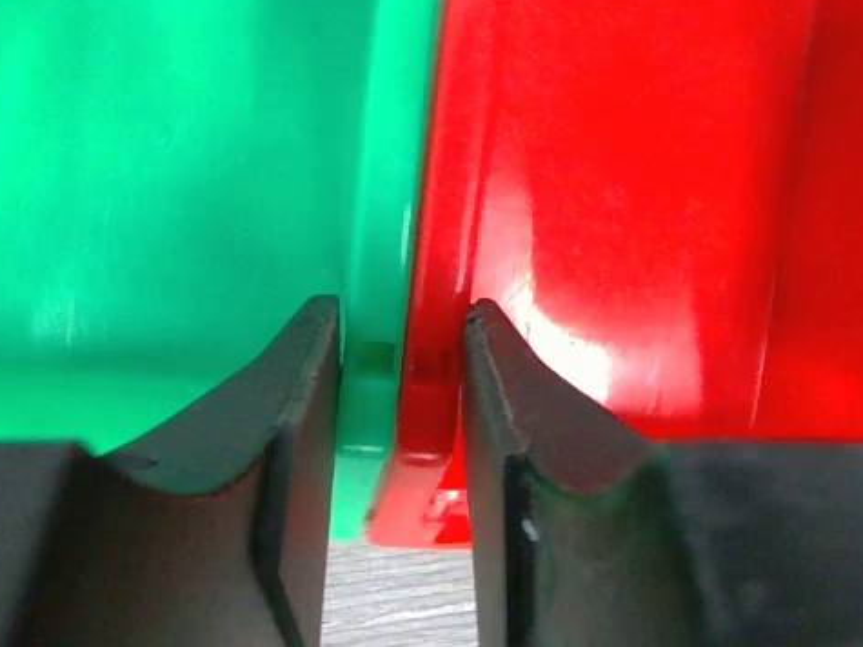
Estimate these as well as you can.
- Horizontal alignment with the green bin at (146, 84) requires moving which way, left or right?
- Left.
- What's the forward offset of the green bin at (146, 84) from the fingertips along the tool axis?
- Around 0.072 m.
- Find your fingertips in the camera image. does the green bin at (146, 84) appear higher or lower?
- Higher.
